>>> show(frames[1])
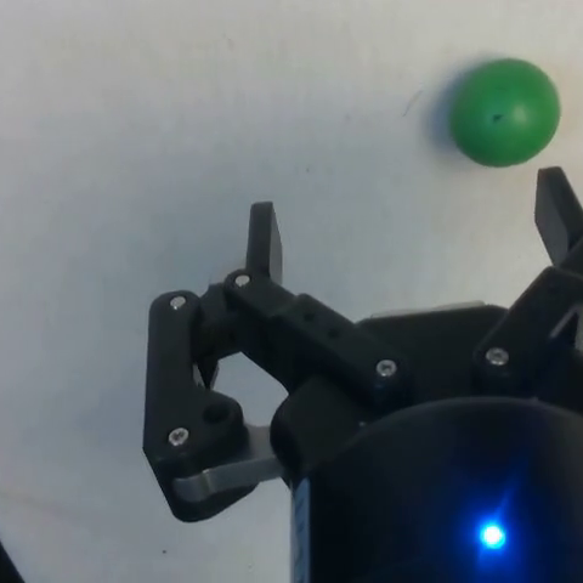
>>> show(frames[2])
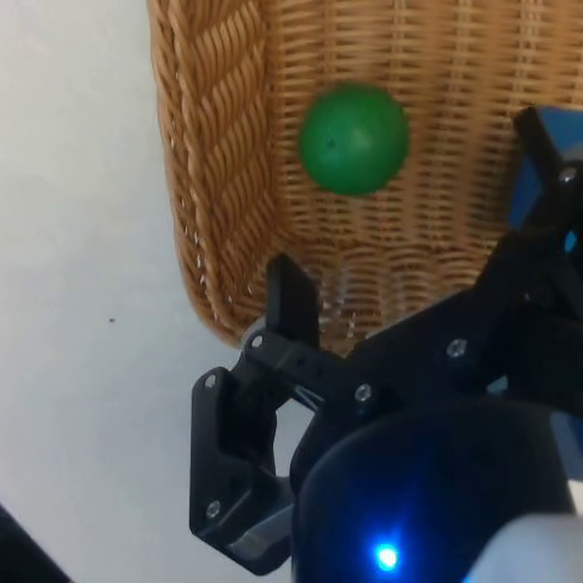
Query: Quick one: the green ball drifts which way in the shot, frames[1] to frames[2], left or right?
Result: Left
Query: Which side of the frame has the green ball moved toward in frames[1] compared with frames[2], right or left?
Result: Right
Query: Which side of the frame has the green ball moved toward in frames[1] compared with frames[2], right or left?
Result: Right
